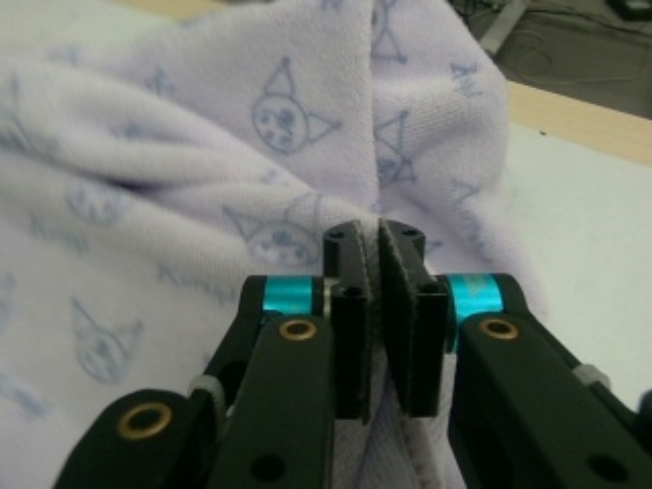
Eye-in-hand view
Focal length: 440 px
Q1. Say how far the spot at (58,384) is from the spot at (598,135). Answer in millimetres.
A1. 289 millimetres

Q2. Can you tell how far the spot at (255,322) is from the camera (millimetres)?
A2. 77 millimetres

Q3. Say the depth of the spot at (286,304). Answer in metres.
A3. 0.081 metres

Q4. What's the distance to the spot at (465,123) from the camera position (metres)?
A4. 0.139 metres

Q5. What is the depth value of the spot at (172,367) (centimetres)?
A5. 13.4 centimetres

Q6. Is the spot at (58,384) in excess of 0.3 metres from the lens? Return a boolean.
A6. false

